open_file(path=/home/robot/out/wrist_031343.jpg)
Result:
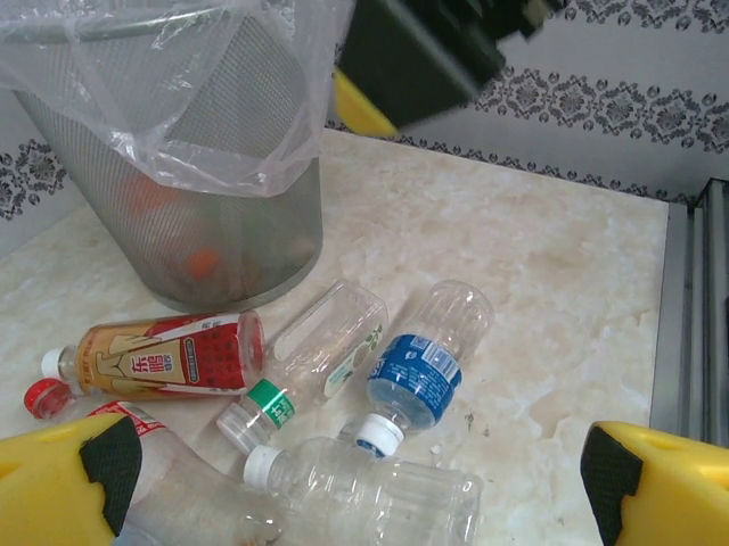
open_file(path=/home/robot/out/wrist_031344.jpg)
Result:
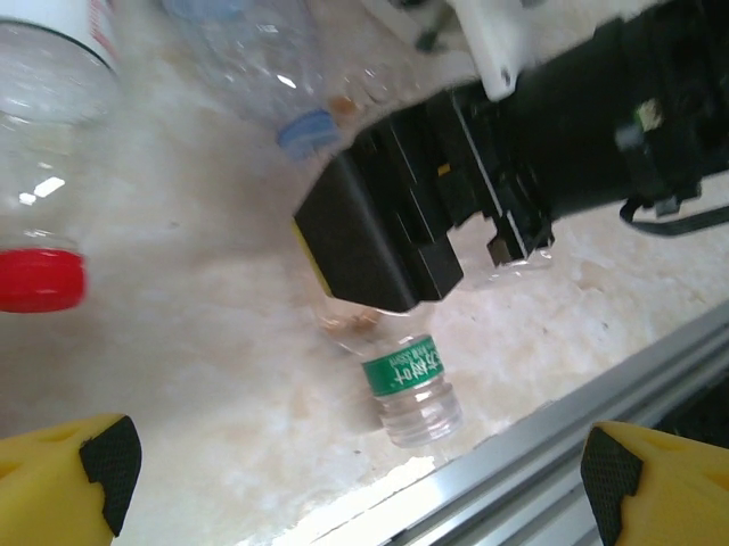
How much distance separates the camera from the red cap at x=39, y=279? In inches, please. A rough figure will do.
7in
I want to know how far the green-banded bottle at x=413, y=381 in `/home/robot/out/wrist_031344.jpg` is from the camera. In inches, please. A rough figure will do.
9in
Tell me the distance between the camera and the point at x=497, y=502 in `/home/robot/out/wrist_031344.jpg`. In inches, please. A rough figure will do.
11in
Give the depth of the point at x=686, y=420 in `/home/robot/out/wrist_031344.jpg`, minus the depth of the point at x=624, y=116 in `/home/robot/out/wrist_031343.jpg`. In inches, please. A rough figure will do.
-8in
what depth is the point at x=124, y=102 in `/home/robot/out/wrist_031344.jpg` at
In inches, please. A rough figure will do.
9in
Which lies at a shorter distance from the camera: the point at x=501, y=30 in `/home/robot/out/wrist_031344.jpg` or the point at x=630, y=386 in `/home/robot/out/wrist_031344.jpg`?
the point at x=501, y=30 in `/home/robot/out/wrist_031344.jpg`
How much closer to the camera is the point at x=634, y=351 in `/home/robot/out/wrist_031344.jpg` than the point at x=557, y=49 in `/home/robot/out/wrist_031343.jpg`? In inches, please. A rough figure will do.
8in
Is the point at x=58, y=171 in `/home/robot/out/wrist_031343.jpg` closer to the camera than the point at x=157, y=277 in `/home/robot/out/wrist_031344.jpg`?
no
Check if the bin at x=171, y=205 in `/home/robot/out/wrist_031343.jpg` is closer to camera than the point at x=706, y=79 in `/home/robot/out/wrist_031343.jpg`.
yes
